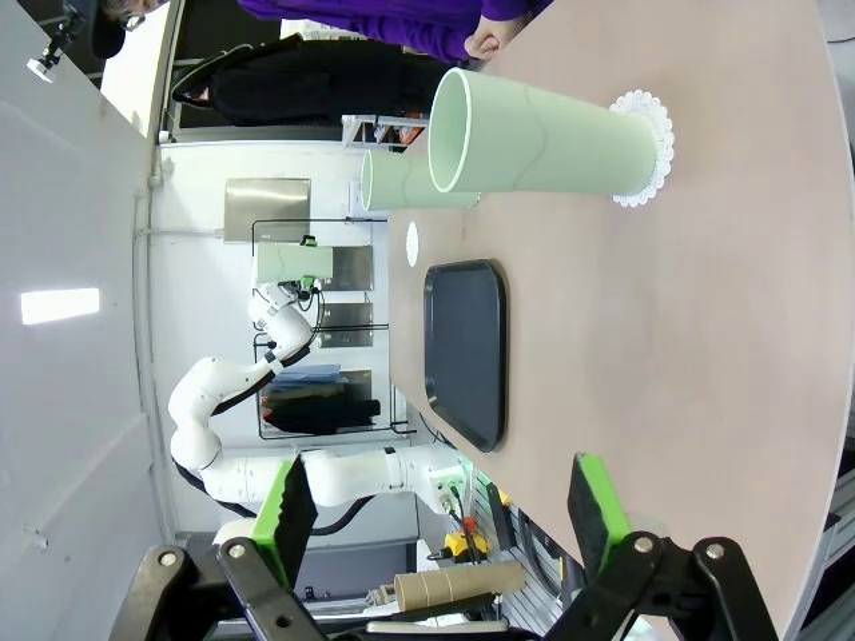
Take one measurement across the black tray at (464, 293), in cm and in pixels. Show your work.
Actual size: about 26.4 cm
Edge pixels: (464, 262), (464, 437)
Size in pixels = 437 - 262 = 175 px
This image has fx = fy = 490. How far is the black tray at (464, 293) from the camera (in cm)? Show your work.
Depth = focal length * actual size / size in pixels = 490 * 26.4 / 175 = 73.9 cm
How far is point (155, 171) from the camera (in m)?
3.867
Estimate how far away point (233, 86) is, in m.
2.042
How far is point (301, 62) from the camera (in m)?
2.050
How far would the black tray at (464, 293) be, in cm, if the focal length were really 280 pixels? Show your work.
Depth = focal length * actual size / size in pixels = 280 * 26.4 / 175 = 42.2 cm
